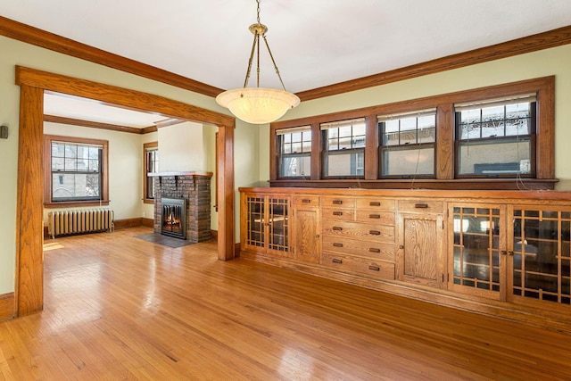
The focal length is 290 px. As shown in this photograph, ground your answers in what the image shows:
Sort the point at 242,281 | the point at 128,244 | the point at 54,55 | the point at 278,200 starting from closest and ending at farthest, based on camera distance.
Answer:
1. the point at 54,55
2. the point at 242,281
3. the point at 278,200
4. the point at 128,244

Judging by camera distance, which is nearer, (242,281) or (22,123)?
(22,123)

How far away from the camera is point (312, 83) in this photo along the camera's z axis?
4316 millimetres

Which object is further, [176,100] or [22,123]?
[176,100]

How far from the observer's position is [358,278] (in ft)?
12.1

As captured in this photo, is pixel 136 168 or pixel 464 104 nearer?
pixel 464 104

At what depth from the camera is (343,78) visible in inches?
161

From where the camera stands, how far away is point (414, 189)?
3621mm

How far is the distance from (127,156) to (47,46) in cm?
560

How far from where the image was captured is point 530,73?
3045 millimetres

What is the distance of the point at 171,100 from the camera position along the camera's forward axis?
13.0 ft

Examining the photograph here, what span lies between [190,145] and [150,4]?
4.40 metres

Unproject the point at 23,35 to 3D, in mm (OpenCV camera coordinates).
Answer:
(-2458, -1457, 2736)

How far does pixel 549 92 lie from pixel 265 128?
3867mm

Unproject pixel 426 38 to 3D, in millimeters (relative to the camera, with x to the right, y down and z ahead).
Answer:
(1440, -1544, 2969)

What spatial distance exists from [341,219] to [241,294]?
5.13 ft

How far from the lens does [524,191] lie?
2.70 metres

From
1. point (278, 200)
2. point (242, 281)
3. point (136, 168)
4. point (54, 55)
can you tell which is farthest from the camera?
point (136, 168)

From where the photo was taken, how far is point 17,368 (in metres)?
2.00

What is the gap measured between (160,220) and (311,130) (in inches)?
180

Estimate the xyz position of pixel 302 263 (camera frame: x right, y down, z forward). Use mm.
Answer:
(252, 1059, 4219)

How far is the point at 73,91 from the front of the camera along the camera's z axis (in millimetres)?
3039

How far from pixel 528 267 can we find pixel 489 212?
586 mm
